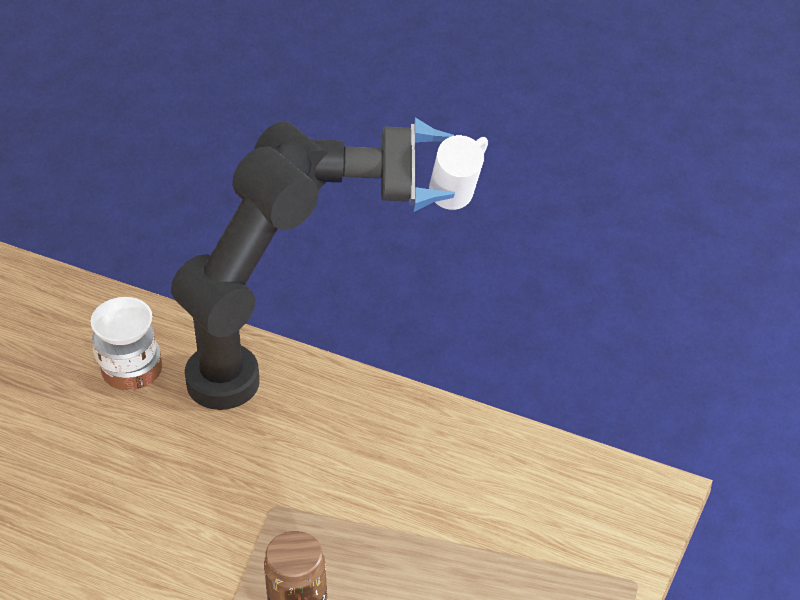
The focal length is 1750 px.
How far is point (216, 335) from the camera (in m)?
2.291
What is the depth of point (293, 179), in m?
2.224
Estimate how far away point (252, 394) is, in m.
2.406
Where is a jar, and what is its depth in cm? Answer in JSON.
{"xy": [295, 568], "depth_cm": 202.2}
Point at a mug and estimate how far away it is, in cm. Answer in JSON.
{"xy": [458, 169], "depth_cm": 244.1}
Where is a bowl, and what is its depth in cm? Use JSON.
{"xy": [121, 320], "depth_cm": 241.6}
